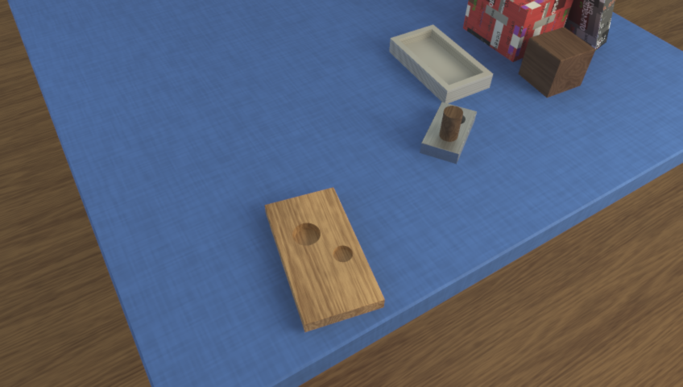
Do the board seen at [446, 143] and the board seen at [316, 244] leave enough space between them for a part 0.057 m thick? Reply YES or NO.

YES.

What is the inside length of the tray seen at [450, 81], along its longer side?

0.101 m.

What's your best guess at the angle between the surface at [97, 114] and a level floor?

0 deg.

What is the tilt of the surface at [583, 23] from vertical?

19 deg.

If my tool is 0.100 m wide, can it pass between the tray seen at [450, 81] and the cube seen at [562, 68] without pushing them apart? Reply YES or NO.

NO.

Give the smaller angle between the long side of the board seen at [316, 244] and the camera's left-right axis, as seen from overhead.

71 deg.

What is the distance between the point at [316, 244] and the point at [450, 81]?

0.275 m.

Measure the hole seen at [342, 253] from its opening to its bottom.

0.005 m.

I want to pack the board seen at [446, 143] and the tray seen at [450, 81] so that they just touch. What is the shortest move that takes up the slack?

0.014 m.

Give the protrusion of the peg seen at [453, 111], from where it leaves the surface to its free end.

0.031 m.

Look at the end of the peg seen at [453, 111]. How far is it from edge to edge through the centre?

0.019 m.

